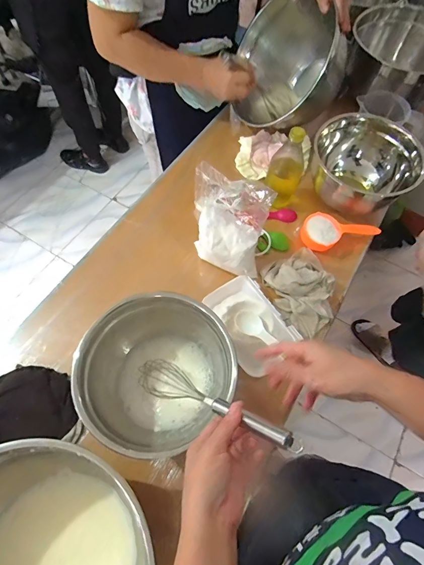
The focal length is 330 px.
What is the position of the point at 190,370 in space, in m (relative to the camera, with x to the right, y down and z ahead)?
(-0.035, 0.143, 0.528)

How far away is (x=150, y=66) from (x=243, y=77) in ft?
0.651

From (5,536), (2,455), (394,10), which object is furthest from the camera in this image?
(394,10)

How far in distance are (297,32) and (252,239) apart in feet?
1.558

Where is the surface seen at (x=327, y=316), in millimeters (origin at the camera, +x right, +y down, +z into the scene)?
(205, 60, 577)

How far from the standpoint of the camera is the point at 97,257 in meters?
0.641

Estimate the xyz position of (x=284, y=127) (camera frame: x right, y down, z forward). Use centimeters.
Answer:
(16.8, -36.2, 75.8)

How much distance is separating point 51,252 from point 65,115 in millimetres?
604

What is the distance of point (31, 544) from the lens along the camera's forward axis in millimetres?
438

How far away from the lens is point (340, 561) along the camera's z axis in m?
0.226

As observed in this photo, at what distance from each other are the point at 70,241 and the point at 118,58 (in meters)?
1.010

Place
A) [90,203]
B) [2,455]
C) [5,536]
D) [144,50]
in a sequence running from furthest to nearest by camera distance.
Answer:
[90,203], [144,50], [5,536], [2,455]

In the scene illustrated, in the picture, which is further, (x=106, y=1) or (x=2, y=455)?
(x=106, y=1)

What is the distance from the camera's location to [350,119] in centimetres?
64.2

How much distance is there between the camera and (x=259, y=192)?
47.7 centimetres

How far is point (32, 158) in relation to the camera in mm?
1690

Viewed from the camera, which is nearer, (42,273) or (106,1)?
(106,1)

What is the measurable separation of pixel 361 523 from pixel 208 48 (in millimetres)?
828

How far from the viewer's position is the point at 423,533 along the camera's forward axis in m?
0.203

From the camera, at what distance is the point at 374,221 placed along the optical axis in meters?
0.697

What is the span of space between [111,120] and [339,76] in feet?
4.324

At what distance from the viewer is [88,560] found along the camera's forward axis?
1.354 ft

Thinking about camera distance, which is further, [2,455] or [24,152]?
[24,152]
